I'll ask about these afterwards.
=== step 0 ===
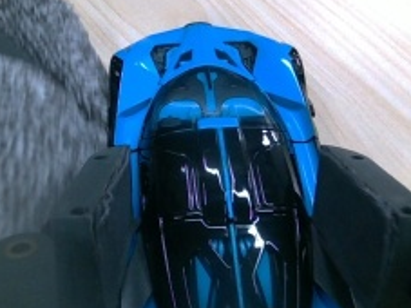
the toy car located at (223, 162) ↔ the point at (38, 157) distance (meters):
0.051
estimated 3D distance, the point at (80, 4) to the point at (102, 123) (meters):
0.090
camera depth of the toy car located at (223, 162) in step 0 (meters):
0.090
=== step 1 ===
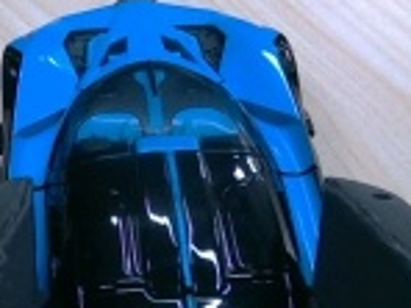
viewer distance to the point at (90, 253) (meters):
0.086
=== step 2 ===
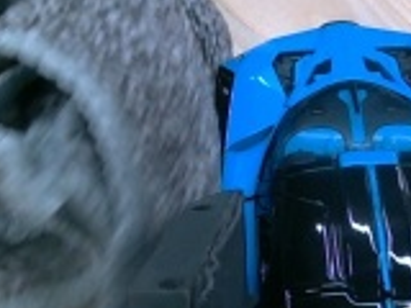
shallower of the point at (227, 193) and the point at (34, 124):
point at (227, 193)
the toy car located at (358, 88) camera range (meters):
0.122
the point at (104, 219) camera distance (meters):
0.118
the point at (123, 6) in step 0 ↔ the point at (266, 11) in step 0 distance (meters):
0.068
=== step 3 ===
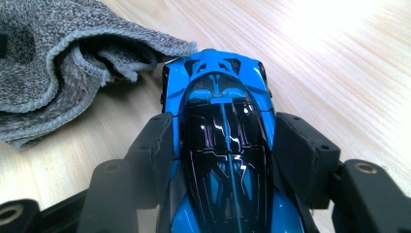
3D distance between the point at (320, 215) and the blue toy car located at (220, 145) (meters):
0.063
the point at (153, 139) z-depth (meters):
0.072
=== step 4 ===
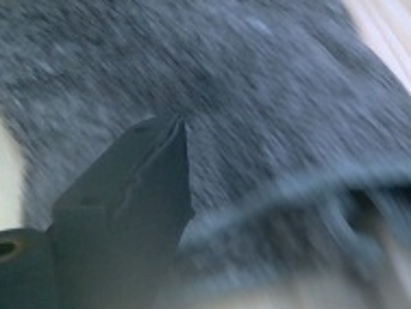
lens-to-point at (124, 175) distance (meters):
0.077
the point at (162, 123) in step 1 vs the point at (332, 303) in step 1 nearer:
point at (332, 303) in step 1
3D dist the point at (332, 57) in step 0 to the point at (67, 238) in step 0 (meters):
0.145
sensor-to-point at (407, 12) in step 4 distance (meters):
0.189
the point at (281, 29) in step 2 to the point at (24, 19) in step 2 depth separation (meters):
0.065
